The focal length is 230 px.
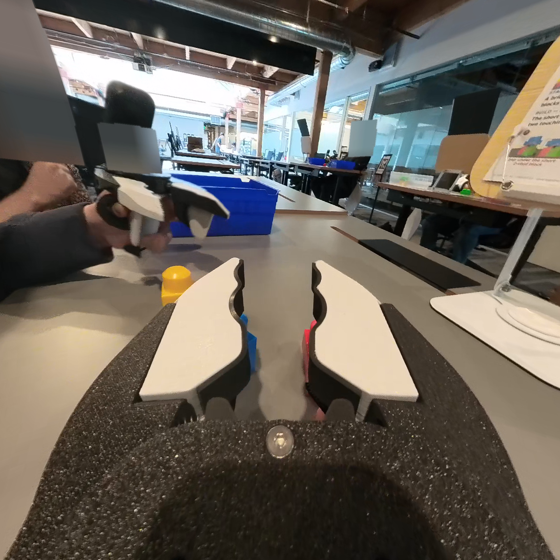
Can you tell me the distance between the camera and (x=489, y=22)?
3.10 meters

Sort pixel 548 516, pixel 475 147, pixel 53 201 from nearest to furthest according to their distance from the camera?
1. pixel 548 516
2. pixel 53 201
3. pixel 475 147

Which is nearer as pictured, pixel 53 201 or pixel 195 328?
pixel 195 328

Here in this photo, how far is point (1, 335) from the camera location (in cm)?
21.4

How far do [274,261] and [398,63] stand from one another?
6.10m

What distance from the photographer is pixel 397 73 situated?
445.9 cm

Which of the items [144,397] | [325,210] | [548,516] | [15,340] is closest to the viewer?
[144,397]

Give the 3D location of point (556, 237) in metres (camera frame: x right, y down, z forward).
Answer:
(3.193, -0.488, 2.718)

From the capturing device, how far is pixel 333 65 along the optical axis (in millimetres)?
4972

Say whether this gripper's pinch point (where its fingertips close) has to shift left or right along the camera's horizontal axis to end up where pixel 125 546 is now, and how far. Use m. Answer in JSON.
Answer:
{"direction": "left", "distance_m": 0.023}

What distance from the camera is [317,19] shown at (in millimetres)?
3989

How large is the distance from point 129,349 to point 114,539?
4.6 cm

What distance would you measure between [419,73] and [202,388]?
19.770 feet

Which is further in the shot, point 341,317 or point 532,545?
point 341,317

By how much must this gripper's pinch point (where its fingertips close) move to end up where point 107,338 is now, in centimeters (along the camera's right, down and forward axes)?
(-16.4, 6.6, 8.1)

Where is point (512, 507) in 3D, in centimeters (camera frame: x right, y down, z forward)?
(4.3, 4.2, 4.3)

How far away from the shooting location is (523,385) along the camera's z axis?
22.4 cm

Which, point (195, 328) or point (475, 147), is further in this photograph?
point (475, 147)

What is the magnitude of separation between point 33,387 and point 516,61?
17.110 feet

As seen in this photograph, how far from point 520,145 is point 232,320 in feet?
1.51

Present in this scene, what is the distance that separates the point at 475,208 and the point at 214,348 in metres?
1.96

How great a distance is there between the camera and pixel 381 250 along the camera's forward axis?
0.55m

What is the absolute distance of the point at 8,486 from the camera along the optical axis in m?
0.12

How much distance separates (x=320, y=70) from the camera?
4488 millimetres

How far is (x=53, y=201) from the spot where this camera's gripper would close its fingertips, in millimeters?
564

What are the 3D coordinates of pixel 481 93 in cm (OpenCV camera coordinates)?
(122.7, -113.5, 143.1)

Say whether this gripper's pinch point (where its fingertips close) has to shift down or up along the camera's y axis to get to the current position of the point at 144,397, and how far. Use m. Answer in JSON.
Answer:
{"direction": "down", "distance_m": 0.040}
